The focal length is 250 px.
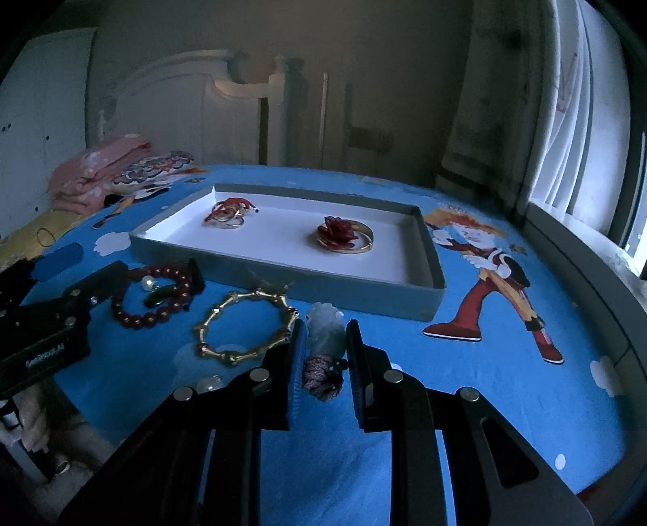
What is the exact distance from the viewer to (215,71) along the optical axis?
0.792 meters

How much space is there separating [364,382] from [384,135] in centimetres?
99.1

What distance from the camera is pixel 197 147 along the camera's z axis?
101.0 centimetres

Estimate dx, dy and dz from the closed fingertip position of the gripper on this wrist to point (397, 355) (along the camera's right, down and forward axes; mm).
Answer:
(46, 21, 23)

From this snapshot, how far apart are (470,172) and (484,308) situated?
0.563m

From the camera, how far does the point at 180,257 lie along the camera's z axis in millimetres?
188

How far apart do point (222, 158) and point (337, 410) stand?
118.9 cm

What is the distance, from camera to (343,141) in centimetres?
91.3

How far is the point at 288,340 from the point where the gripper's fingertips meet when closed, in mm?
36

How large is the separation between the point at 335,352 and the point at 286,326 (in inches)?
2.59

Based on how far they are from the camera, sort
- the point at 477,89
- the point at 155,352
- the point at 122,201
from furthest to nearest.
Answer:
the point at 477,89 → the point at 122,201 → the point at 155,352

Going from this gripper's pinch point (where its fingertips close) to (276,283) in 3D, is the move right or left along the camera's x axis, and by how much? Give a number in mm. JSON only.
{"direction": "left", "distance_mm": 38}

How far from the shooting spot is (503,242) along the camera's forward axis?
326 mm

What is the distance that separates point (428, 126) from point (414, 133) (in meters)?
0.066

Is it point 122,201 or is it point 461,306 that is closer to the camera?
point 461,306

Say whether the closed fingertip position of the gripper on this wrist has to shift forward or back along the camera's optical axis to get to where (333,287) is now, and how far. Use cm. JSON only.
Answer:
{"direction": "forward", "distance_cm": 4.5}

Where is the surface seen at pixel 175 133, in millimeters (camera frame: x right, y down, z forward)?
(-776, -693, 979)

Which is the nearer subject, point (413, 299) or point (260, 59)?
point (413, 299)

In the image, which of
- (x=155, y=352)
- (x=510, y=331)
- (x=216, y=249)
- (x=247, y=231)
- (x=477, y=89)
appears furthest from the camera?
(x=477, y=89)

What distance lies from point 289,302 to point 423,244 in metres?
0.148

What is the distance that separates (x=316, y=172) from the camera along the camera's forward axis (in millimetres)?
532

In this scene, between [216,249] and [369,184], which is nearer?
[216,249]

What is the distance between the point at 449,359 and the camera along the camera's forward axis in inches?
5.87

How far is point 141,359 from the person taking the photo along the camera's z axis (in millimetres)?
126

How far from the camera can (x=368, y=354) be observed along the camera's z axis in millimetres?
88

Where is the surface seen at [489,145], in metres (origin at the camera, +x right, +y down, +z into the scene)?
(0.456, -0.339, 0.524)

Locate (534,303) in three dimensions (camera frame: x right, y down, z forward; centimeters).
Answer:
(23.1, 3.9, 20.3)
